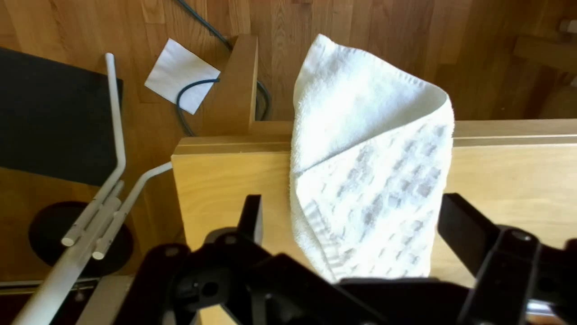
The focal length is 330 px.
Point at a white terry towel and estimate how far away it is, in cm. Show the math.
Location: (375, 120)
Edges: (291, 156), (449, 163)
Size in the image = √((449 − 291)² + (163 − 156)²) = 158 px
Actual size ≈ 14.0 cm
Depth = focal length × actual size ÷ size in the image = 330 × 14.0 ÷ 158 = 29.2 cm
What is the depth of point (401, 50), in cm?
101.9
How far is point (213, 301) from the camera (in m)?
0.12
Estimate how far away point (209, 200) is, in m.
0.31
